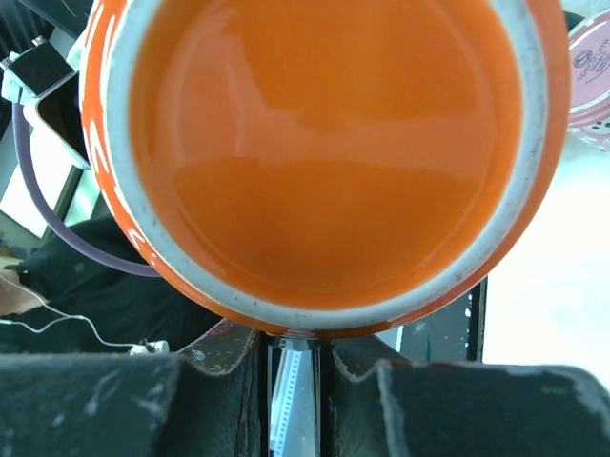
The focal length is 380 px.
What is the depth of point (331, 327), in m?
0.084
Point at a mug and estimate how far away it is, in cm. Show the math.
Location: (322, 166)
Edges: (92, 168), (554, 168)
Size in the image = 554 - 92 = 462 px
Actual size: about 9.6 cm
Distance from the camera = focal length * actual size / size in the image = 380 * 9.6 / 462 = 7.9 cm
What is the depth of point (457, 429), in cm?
3.1
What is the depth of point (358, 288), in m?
0.086
